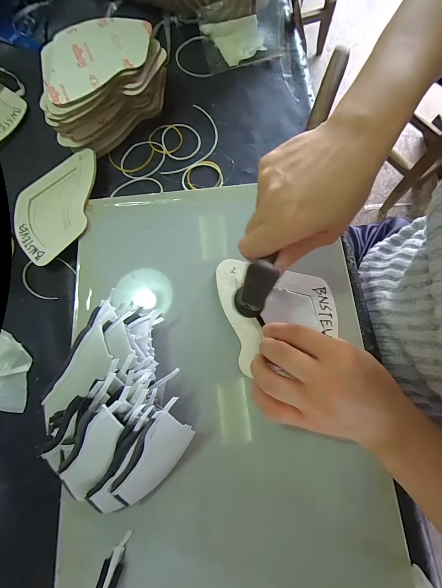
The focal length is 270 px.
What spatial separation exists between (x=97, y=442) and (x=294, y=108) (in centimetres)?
43.5

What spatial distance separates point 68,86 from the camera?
0.298 metres

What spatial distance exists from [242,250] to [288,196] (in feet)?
0.171

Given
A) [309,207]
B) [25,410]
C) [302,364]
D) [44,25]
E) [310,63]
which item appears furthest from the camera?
[310,63]

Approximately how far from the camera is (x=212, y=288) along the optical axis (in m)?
0.279

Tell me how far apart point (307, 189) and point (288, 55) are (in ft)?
1.120

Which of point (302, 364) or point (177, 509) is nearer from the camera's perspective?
point (302, 364)

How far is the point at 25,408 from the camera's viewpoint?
0.276m

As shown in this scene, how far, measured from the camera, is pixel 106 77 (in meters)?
0.301

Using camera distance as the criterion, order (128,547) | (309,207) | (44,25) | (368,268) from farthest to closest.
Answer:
1. (44,25)
2. (368,268)
3. (128,547)
4. (309,207)

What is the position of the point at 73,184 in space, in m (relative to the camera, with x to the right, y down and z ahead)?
(-0.178, -0.132, 0.321)

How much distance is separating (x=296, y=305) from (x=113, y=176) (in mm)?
279

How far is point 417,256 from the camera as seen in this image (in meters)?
0.249

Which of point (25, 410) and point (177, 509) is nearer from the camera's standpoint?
point (177, 509)

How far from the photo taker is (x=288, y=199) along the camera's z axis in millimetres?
182

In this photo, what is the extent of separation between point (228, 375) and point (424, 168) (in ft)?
3.598

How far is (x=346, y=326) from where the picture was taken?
25.8 centimetres

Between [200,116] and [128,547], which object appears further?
[200,116]

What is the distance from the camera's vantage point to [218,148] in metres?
0.346

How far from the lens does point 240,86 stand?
370 millimetres

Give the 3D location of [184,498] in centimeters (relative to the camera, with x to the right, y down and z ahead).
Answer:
(-3.1, 17.5, 22.7)

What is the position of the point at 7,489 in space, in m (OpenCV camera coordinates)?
(-0.209, 0.192, 0.261)

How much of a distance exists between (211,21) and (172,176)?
231 mm
